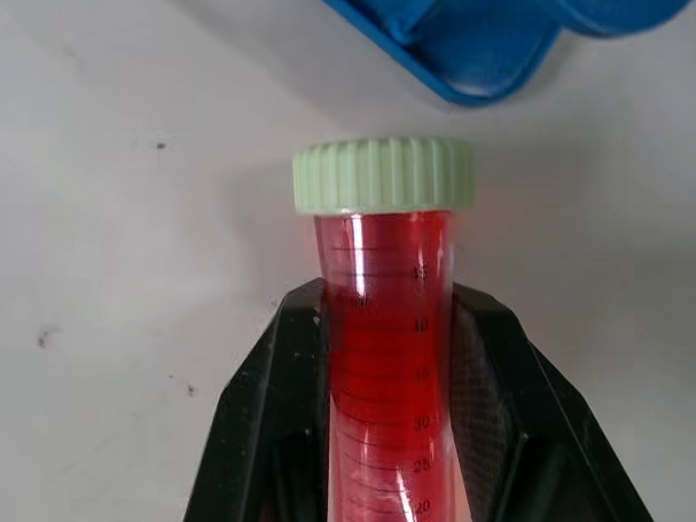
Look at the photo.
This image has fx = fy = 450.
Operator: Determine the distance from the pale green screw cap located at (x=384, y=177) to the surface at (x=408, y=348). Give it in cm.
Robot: Straight line: 3.3 cm.
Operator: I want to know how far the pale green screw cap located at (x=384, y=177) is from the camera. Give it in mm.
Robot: 81 mm from the camera.
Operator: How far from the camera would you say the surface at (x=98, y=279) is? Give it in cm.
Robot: The surface at (x=98, y=279) sits about 9.8 cm away.
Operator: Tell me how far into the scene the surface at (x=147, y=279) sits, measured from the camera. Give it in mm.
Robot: Close to 99 mm.
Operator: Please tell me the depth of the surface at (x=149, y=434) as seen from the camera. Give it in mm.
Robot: 104 mm from the camera.
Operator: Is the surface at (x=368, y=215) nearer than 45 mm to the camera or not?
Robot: nope
